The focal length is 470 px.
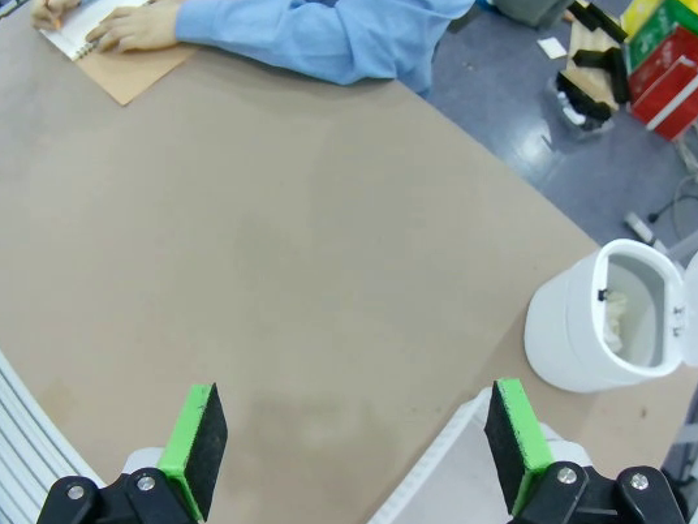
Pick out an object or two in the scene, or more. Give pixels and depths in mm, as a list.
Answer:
- bin [572, 342]: 410 mm

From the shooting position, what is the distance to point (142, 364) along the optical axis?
45.0 cm

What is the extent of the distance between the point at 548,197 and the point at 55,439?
1.671 metres

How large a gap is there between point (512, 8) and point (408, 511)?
2.182 m

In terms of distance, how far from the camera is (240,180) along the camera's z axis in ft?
1.741

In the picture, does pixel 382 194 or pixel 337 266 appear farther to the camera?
pixel 382 194

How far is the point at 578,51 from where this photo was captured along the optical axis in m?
1.886

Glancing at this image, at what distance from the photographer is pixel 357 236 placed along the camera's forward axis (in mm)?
525

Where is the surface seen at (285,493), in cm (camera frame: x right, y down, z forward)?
(-6.3, 22.7, 42.6)

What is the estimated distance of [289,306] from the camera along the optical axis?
49.0 cm

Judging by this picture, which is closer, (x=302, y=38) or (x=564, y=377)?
(x=564, y=377)

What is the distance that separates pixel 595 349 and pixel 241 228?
38.2 cm

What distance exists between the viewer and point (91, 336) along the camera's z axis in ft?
1.478

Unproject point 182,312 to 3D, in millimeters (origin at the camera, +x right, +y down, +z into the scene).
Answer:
(-174, 52, 474)

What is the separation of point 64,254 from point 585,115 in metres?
1.833

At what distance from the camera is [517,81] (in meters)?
1.828

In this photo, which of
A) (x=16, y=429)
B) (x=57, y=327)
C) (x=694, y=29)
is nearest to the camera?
(x=57, y=327)

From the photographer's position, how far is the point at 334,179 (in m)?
0.546
